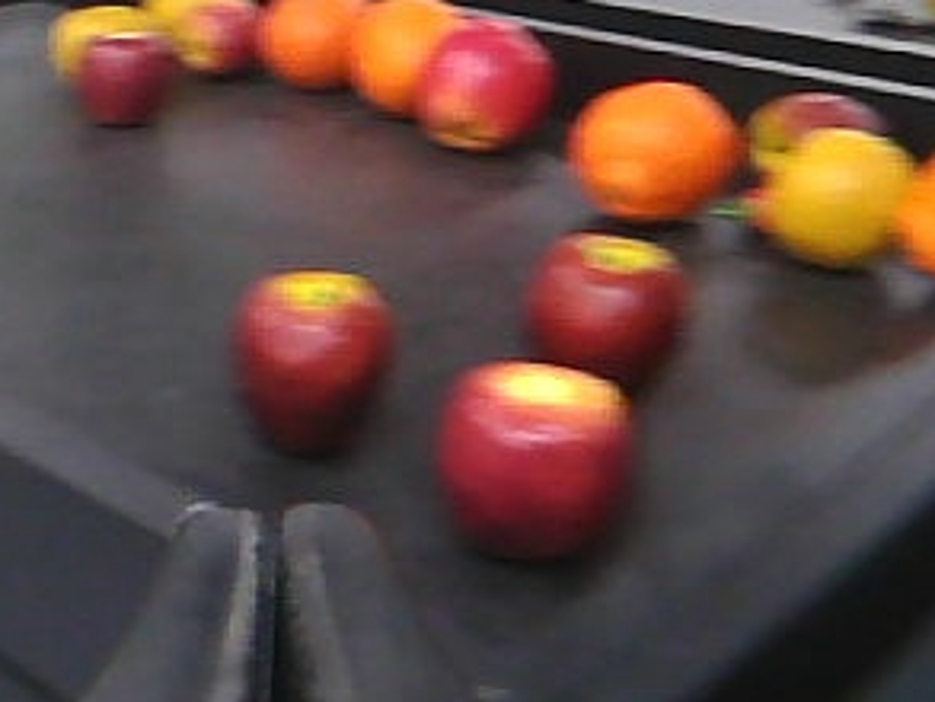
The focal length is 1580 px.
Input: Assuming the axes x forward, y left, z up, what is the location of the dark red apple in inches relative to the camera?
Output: (28.4, -6.2, -1.4)
